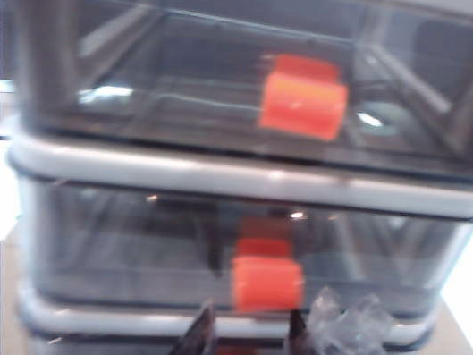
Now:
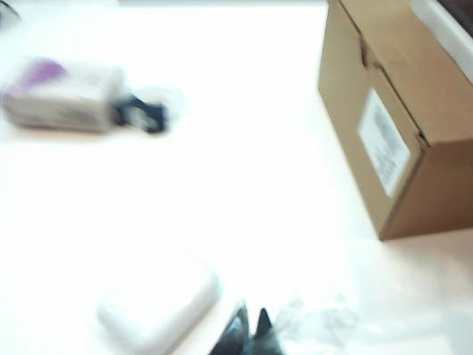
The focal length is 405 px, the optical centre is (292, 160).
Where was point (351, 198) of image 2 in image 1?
out of view
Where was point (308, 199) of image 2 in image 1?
out of view
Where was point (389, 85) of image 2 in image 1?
out of view
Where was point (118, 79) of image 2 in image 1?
out of view
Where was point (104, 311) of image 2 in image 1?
out of view
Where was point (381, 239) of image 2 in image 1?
out of view
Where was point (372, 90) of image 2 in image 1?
out of view
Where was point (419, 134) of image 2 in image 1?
out of view
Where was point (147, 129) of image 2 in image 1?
out of view
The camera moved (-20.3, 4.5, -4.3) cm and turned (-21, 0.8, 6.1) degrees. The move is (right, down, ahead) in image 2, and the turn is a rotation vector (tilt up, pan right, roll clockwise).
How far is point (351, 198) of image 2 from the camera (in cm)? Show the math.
Match in image 1: out of view, so can't triangulate
Estimated depth ~ 28.7 cm
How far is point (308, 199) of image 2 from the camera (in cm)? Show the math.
Match in image 1: out of view, so can't triangulate
Estimated depth ~ 28.2 cm
